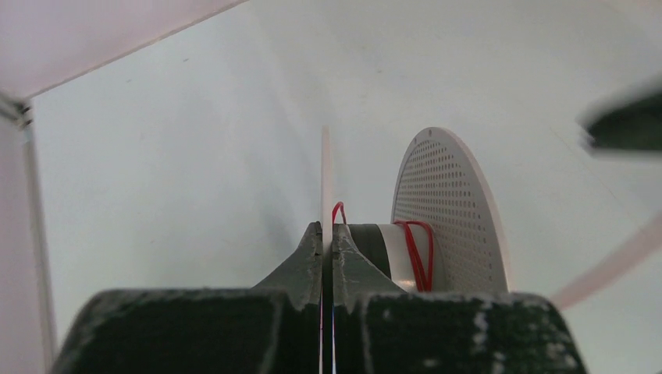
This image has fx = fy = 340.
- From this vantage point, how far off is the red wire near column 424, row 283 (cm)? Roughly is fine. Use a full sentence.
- The red wire near column 424, row 283 lies at roughly 16cm from the camera.
